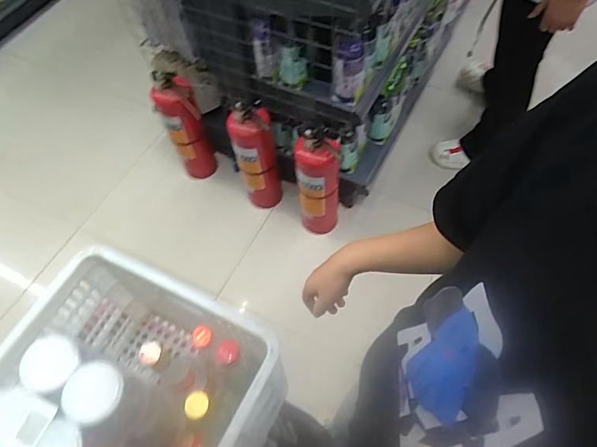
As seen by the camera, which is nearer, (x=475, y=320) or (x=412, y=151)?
(x=475, y=320)

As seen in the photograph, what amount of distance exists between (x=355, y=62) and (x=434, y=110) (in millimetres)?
781

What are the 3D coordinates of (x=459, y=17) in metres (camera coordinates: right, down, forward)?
(0.652, -0.834, 1.770)

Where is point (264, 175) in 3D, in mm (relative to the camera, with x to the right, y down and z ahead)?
(-106, -153, 1401)

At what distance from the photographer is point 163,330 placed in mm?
859

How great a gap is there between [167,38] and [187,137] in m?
0.302

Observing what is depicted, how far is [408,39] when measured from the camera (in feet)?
4.370

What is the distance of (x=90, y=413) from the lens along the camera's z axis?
46.5 centimetres

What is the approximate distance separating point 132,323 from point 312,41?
726 millimetres

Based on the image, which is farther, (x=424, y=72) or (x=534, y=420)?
(x=424, y=72)

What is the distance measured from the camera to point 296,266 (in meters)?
1.534

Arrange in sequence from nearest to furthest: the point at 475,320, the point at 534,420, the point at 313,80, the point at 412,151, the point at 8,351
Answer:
1. the point at 534,420
2. the point at 475,320
3. the point at 8,351
4. the point at 313,80
5. the point at 412,151

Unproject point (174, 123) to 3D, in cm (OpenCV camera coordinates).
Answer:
(-39.8, -32.2, 142.0)

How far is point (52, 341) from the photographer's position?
51.3cm

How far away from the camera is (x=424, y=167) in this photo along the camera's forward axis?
1.812 meters

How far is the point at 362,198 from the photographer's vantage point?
152.6 cm

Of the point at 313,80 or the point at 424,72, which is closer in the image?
the point at 313,80

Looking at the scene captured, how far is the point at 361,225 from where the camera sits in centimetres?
155.8

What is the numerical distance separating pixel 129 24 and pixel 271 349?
121.3 centimetres

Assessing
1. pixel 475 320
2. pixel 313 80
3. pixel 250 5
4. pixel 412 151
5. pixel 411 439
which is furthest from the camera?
pixel 412 151

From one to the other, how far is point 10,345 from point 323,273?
0.454 m

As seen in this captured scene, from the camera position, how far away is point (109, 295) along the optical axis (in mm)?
774

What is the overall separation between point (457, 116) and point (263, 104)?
0.946 metres
